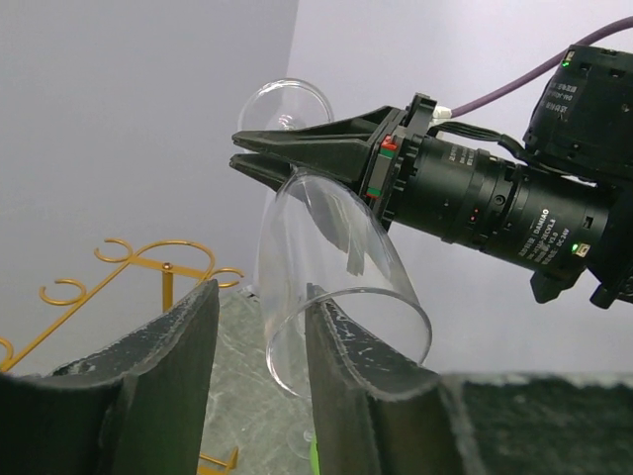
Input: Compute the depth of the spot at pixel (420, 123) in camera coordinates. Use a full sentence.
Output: The camera is separated from the spot at pixel (420, 123) by 25 cm.
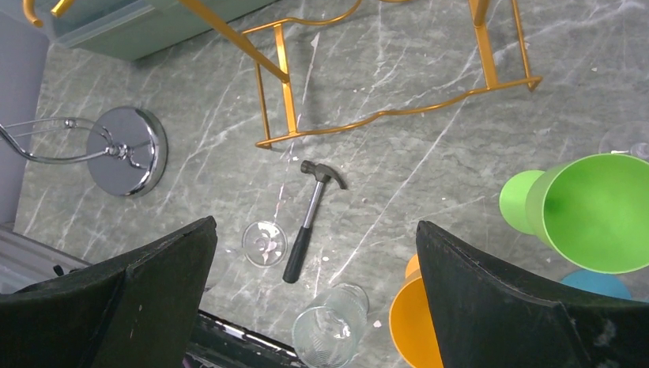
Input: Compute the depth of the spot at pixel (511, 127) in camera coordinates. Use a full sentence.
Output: The camera is separated from the spot at pixel (511, 127) by 40 cm.
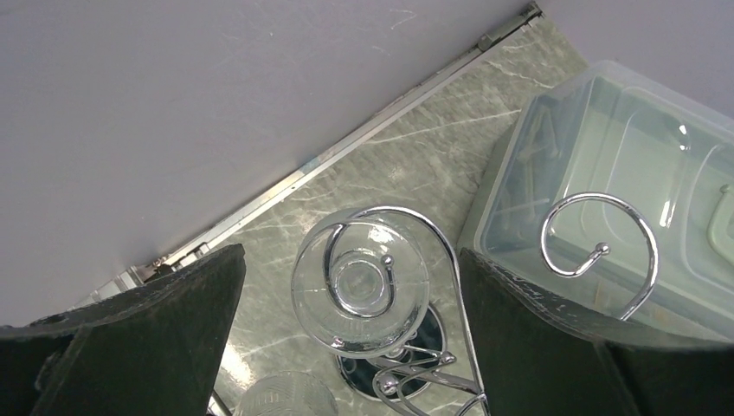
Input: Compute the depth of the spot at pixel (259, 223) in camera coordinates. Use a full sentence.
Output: The camera is separated from the spot at pixel (259, 223) by 48 cm.
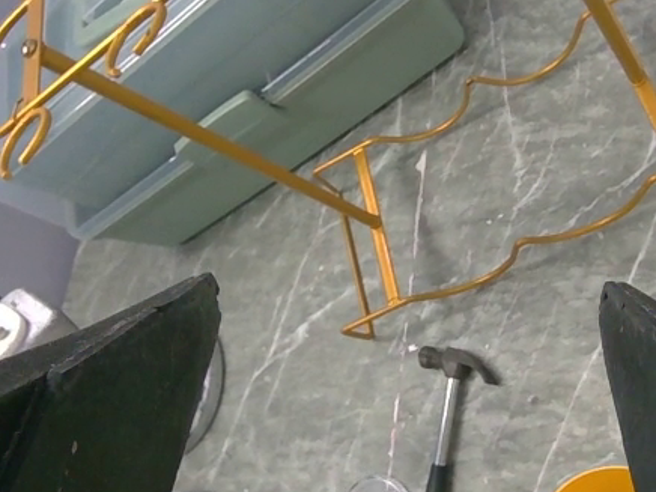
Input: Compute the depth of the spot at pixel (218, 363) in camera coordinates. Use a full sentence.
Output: The camera is separated from the spot at pixel (218, 363) by 67 cm.
